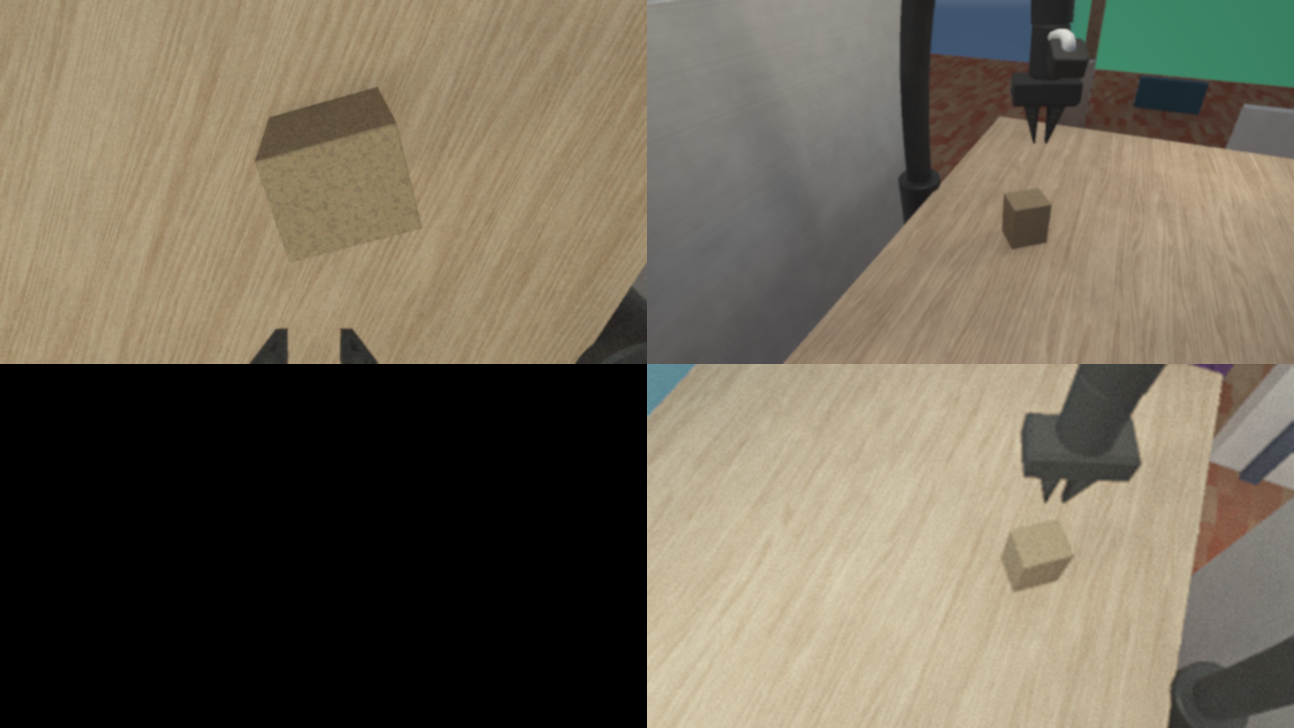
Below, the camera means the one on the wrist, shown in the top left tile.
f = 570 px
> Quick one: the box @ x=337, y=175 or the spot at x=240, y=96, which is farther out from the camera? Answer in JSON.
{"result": "spot at x=240, y=96"}
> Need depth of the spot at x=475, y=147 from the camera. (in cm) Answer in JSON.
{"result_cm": 33.3}
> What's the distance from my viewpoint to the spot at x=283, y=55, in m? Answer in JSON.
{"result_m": 0.314}
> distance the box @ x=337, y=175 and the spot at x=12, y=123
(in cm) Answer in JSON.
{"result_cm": 20.0}
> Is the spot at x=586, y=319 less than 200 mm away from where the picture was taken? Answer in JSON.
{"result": false}
